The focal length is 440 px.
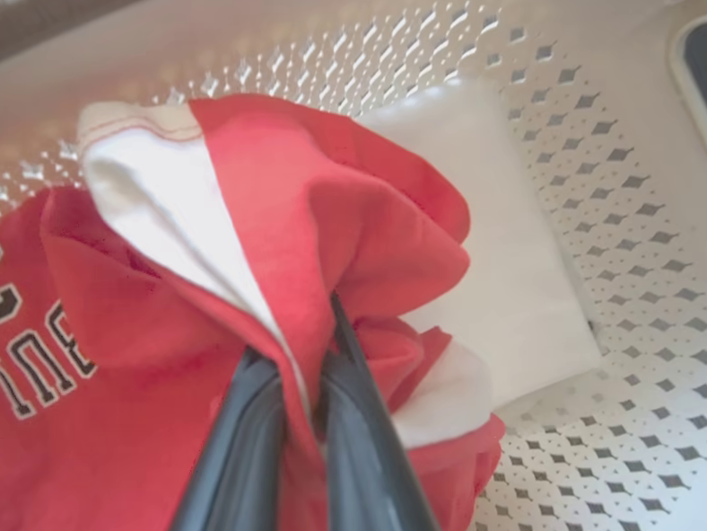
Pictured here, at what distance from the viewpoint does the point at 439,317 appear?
20.6cm

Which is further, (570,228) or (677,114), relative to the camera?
(570,228)

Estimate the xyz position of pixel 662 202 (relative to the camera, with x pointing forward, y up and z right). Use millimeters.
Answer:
(170, 24, 116)

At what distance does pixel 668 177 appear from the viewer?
16.4cm

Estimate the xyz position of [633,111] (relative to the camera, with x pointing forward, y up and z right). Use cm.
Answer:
(16.1, 5.5, 10.1)

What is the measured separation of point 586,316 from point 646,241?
5.3cm

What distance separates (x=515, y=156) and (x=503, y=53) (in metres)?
0.051

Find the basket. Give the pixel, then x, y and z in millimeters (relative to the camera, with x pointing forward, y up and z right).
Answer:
[678,438], at (180, -67, 127)

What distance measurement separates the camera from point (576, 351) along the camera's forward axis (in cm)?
22.5

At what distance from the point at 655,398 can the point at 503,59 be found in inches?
6.06

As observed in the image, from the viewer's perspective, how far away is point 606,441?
0.199m

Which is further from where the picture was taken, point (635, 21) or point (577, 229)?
point (577, 229)

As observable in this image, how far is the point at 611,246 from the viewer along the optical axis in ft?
0.642

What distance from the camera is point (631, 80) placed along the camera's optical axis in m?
0.155

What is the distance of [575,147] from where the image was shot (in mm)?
185

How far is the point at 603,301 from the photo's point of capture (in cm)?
21.1

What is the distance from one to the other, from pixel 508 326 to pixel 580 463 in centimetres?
6.4

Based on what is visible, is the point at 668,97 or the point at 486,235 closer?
the point at 668,97
